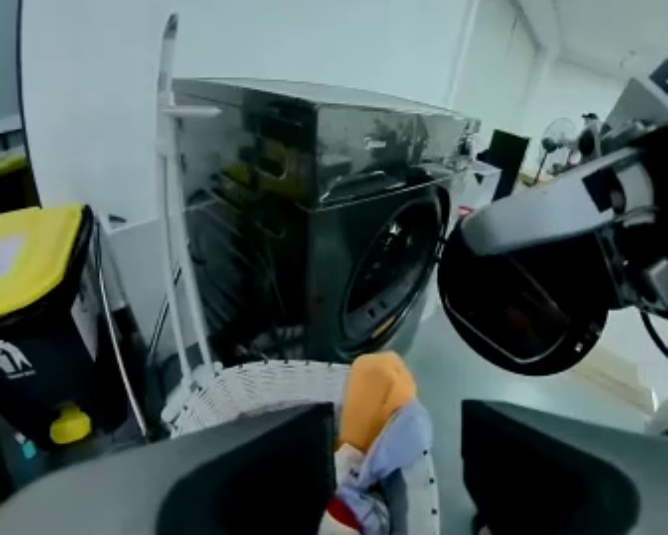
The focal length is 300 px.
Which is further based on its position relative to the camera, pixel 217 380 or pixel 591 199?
pixel 217 380

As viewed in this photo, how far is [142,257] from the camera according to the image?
773mm

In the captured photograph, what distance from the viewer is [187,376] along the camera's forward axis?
29.26 inches

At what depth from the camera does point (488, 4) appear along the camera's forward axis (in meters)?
1.879

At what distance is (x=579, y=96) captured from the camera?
3.489m

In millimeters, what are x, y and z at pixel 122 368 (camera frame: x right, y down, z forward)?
(-538, 253, 690)

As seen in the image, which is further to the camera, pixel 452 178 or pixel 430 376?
pixel 430 376

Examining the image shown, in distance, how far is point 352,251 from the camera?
498mm

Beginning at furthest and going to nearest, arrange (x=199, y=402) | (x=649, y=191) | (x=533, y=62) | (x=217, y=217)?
1. (x=533, y=62)
2. (x=217, y=217)
3. (x=199, y=402)
4. (x=649, y=191)

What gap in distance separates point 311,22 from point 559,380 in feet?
5.705

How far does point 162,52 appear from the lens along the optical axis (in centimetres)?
37.4

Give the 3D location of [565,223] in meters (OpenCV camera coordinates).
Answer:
(0.114, -0.021, 0.120)

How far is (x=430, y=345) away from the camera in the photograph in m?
1.151

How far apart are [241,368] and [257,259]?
8.03 inches

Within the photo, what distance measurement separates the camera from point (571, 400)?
91.2 cm

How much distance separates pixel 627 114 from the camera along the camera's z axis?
0.114 metres

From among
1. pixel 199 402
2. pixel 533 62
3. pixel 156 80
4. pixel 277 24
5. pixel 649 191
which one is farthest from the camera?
pixel 533 62

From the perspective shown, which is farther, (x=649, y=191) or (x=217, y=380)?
(x=217, y=380)

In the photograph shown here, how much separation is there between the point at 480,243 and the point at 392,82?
1.616 m

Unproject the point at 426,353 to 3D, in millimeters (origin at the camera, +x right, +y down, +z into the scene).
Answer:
(353, 340, 1115)

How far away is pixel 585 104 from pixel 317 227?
5.744 m

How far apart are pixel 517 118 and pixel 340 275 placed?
5310 mm

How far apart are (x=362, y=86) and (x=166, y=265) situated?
120.0 cm
